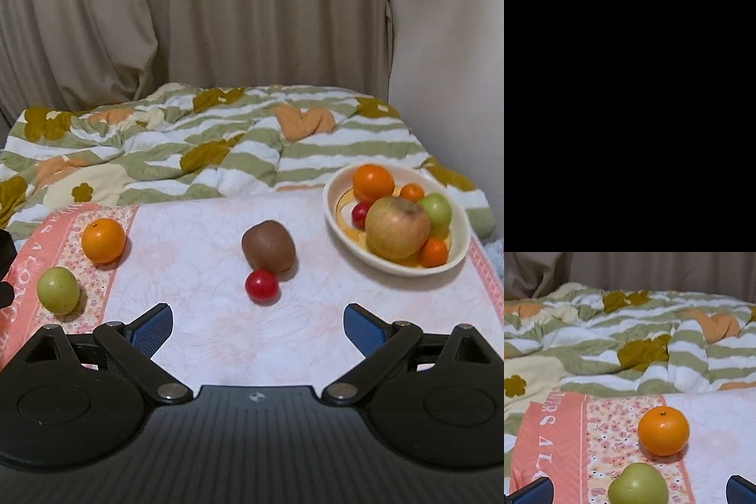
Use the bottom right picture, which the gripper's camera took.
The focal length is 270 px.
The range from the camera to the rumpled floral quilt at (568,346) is 83.6 cm.
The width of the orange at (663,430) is 5.8 cm.
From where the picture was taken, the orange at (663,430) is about 28.8 cm away.
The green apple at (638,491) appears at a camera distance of 22.9 cm.
